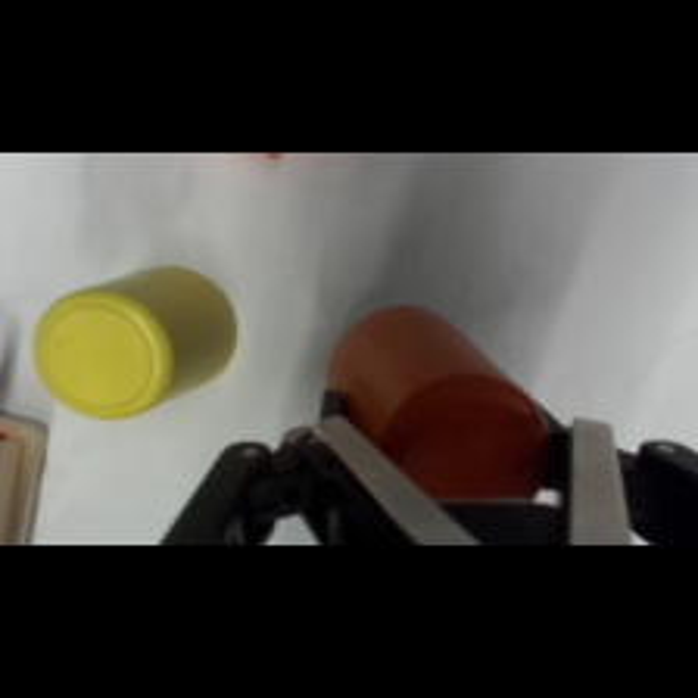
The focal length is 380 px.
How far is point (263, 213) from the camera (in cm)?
22.5
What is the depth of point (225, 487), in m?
0.091
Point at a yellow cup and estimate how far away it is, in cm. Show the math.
Pixel: (126, 347)
Endpoints: (116, 283), (157, 404)
Size in the image = √((157 - 116)² + (404 - 283)²) = 128 px
Physical size ≈ 5.4 cm
Depth = focal length · physical size / size in the image = 380 · 5.4 / 128 = 16.0 cm
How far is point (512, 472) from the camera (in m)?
0.120
